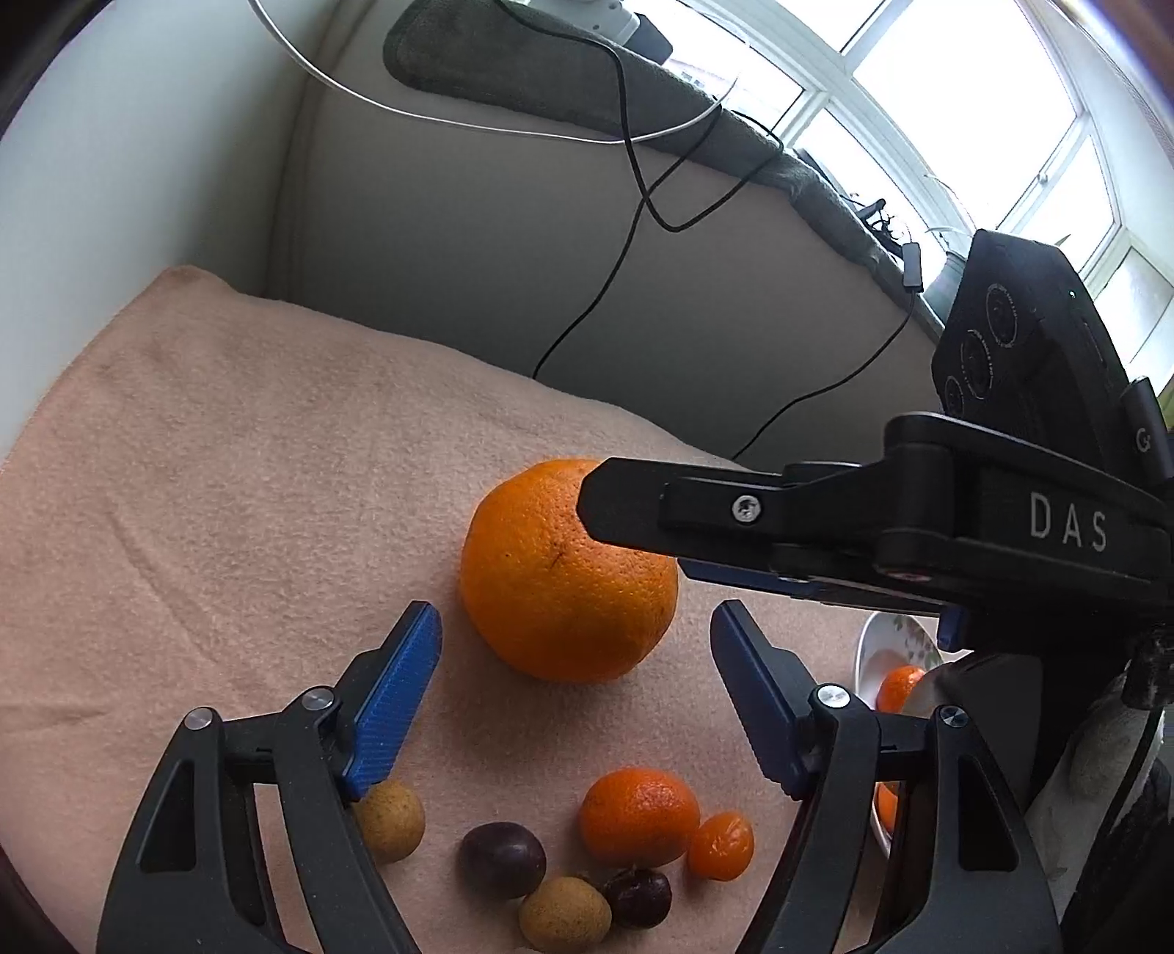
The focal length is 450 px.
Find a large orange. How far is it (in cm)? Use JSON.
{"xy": [569, 607], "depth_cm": 11.4}
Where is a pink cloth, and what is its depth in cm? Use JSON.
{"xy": [234, 492], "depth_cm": 12.1}
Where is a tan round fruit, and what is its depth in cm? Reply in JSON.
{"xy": [389, 816], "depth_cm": 7.9}
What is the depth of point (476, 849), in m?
0.09
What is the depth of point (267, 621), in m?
0.11
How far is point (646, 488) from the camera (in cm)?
9.2
